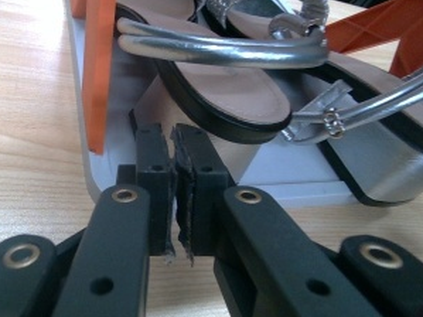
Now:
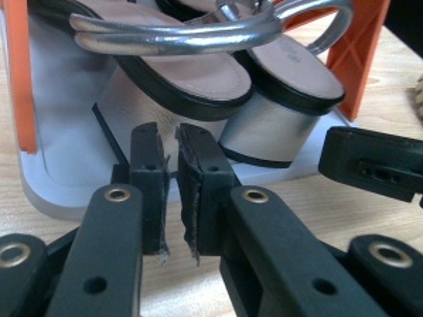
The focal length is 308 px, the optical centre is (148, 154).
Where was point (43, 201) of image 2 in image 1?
hidden
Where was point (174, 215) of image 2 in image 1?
hidden
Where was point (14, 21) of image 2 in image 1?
[101, 33]
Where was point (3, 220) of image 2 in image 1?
[68, 214]
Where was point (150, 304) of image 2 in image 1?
[199, 311]
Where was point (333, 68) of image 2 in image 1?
hidden
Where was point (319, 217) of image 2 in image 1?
hidden
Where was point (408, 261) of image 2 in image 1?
on the gripper
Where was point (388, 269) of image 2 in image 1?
on the gripper
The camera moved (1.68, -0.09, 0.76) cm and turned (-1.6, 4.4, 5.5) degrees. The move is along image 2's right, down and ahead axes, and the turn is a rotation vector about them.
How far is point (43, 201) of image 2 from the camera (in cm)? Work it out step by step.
Same point in image 1: hidden, so can't triangulate
Depth ≈ 12.7 cm
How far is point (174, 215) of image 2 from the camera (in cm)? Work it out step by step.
Same point in image 1: hidden, so can't triangulate
Depth ≈ 14.9 cm
